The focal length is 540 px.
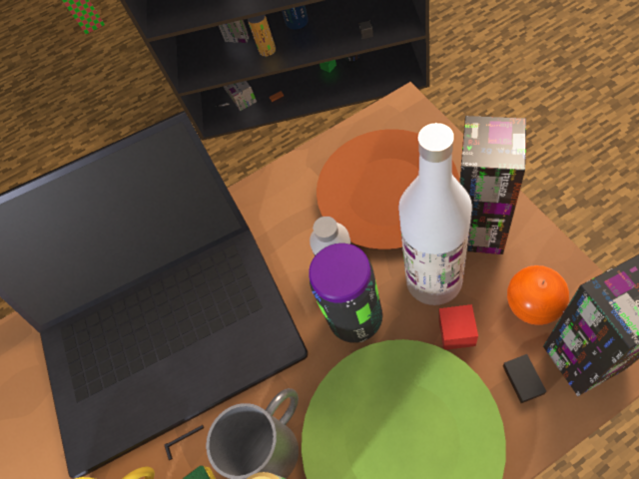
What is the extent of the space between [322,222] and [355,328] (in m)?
0.137

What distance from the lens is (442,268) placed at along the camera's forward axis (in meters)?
0.606

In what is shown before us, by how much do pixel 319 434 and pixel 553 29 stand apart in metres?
1.763

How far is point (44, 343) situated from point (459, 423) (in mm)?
565

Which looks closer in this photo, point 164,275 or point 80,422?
point 80,422

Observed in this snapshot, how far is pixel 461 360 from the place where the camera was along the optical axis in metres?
0.640

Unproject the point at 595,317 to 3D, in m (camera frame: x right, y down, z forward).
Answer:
(0.257, 0.073, 0.485)

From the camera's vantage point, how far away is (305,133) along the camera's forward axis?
1.824 meters

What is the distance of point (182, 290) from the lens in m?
0.768

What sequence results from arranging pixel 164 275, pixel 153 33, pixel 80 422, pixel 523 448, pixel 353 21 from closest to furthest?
pixel 523 448 → pixel 80 422 → pixel 164 275 → pixel 153 33 → pixel 353 21

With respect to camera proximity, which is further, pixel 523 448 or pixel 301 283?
pixel 301 283

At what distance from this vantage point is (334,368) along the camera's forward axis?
664 millimetres

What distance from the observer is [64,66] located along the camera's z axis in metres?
2.201

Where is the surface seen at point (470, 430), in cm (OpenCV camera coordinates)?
(17.5, 22.2, 61.4)

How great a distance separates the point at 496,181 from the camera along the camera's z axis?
0.574m

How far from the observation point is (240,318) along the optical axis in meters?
0.731

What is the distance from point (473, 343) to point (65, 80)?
80.52 inches
